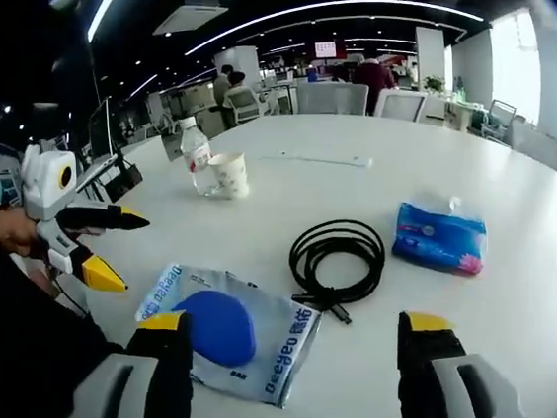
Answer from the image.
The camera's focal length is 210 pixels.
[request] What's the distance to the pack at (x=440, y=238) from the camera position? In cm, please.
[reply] 21.0 centimeters
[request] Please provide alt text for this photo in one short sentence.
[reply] Gripper fingers extend over a white office table holding a coiled black cable, soft packets, a bottle and a cup.
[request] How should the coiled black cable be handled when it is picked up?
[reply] Grip the bundled coils together to prevent tangling
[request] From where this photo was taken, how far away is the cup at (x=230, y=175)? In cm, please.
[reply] 39.0 centimeters
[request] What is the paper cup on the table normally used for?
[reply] Holding a drink
